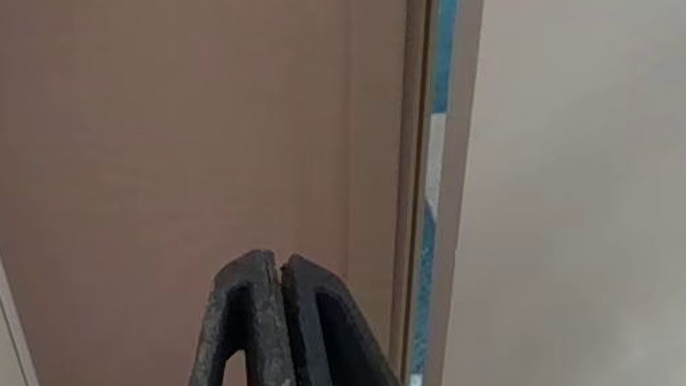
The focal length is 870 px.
range to the spot at pixel (194, 147)	0.629 m
the spot at pixel (128, 128) distance from the spot at pixel (168, 223)	0.086 m
the spot at pixel (75, 333) or the spot at pixel (683, 20) nearer camera	The spot at pixel (683, 20)
depth at the spot at pixel (673, 148)	0.569 m
